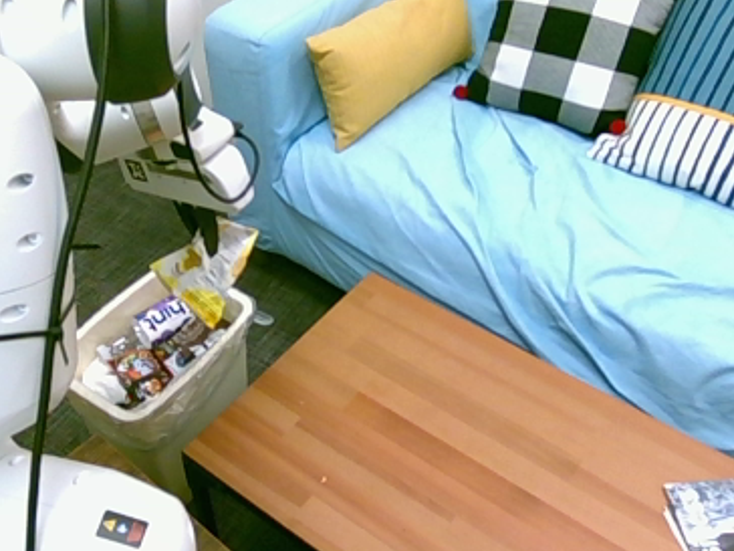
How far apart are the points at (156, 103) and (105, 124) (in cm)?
5.4
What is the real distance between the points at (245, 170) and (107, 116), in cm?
19.5
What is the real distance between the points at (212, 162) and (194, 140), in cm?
3.2
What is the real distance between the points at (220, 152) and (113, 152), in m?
0.138
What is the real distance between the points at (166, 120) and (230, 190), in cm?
14.3
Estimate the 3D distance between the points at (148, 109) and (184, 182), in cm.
18.4
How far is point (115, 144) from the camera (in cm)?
79.5
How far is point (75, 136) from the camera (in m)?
0.772
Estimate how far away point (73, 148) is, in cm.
78.1
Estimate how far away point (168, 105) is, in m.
0.781
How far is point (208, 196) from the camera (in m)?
0.946
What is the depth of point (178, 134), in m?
0.813
